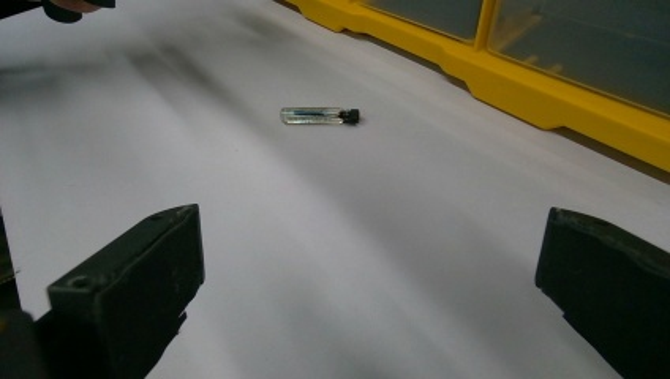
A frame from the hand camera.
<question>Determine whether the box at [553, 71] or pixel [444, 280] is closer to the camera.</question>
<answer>Pixel [444, 280].</answer>
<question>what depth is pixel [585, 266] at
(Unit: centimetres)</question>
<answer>7.4 cm.</answer>
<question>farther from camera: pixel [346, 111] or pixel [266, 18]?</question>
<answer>Pixel [266, 18].</answer>
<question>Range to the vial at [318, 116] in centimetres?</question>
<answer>22.5 cm.</answer>
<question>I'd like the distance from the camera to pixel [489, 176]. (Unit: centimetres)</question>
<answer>18.3 cm.</answer>
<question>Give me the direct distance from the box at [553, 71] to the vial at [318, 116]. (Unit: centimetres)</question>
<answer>13.8 cm.</answer>
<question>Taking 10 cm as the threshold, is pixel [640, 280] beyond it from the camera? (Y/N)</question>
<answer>N.</answer>
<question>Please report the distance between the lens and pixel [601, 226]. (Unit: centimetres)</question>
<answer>7.4 cm.</answer>
